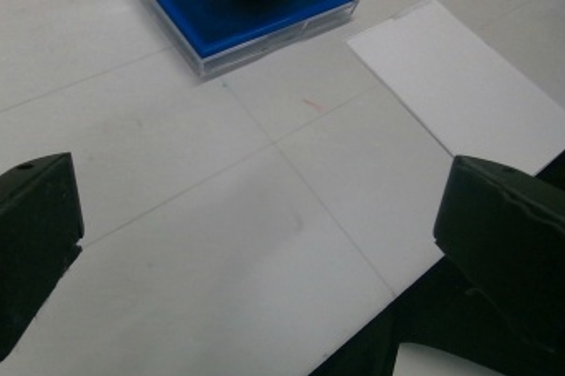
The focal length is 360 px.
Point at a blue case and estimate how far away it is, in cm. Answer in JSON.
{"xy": [255, 25], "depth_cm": 23.0}
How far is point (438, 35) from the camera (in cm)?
27.6
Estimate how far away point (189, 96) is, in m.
0.218
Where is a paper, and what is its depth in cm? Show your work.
Pixel: (463, 91)
Edges: (385, 24), (544, 163)
Span in pixels = sqrt((544 - 385)^2 + (163 - 24)^2) = 211 px
True span ≈ 14.7 cm
Distance = focal length * true span / span in pixels = 360 * 14.7 / 211 = 25.1 cm
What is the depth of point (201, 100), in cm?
21.8
